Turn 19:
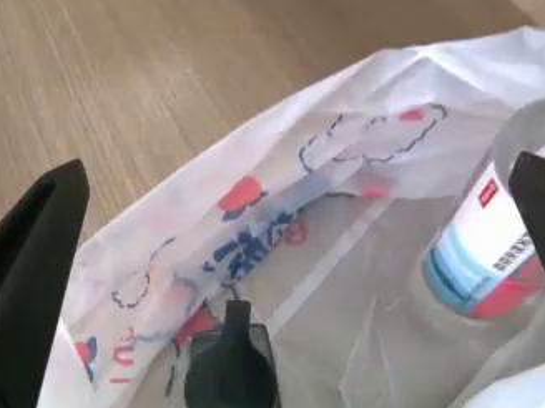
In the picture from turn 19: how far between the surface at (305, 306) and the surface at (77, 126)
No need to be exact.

I'd say 0.21 meters.

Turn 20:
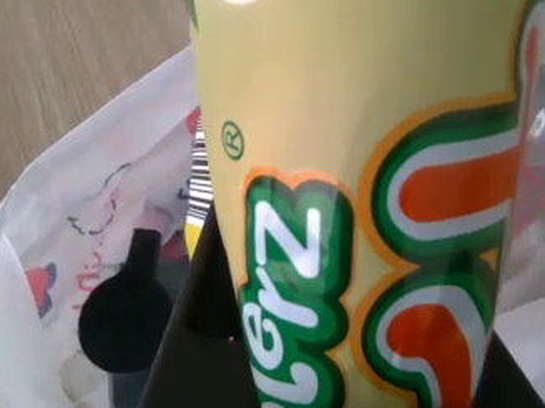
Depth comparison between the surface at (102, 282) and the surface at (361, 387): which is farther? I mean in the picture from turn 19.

The farther one is the surface at (361, 387).

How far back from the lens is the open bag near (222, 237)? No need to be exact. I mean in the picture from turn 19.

The camera is 0.33 meters from the open bag near (222, 237).

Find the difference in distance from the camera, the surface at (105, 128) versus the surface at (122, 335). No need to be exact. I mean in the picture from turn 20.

by 0.08 meters

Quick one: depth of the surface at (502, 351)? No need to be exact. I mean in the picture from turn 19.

The surface at (502, 351) sits about 0.32 meters away.

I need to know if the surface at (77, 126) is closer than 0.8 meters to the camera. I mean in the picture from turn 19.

yes

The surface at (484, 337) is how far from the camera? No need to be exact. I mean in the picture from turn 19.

0.33 meters from the camera.

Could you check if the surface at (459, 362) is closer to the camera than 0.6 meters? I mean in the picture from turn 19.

yes

